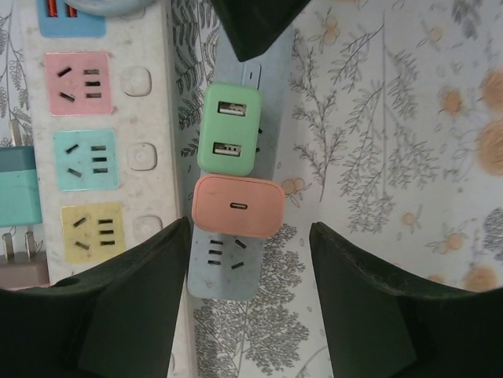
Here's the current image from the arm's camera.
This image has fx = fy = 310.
> If this photo were rotated 180 degrees, would the green USB charger plug at (231, 112) end up to the right or left of the brown plug at (23, 269)?
Left.
> Always grabbing the leftmost remaining item in view, which of the green USB charger plug at (231, 112) or the brown plug at (23, 269) gets picked second?
The green USB charger plug.
